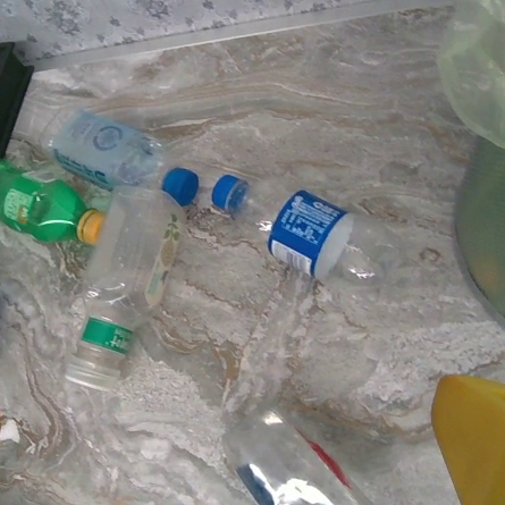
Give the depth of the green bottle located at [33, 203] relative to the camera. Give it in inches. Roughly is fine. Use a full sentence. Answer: The z-distance from the camera to the green bottle located at [33, 203] is 15 in.
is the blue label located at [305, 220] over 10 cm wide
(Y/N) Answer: N
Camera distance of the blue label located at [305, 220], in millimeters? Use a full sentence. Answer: Along the camera's viewing axis, the blue label located at [305, 220] is 320 mm out.
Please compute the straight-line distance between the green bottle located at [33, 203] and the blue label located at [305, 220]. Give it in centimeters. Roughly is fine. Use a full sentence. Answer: Between the green bottle located at [33, 203] and the blue label located at [305, 220], the distance is 24 cm.
